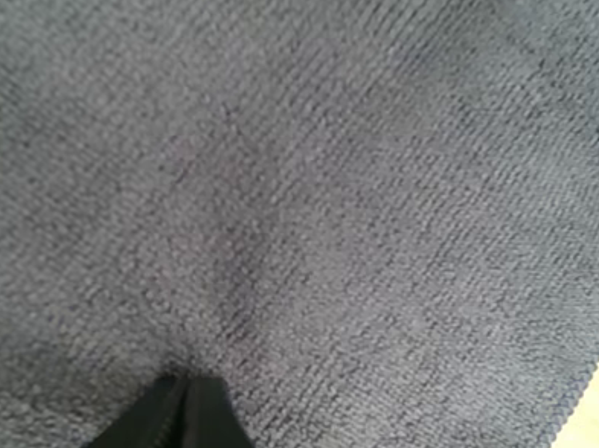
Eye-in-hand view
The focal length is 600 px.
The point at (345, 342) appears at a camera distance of 0.124 m.
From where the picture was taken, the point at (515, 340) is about 0.137 m away.
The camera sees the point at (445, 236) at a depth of 0.134 m.
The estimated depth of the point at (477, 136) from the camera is 0.138 m.
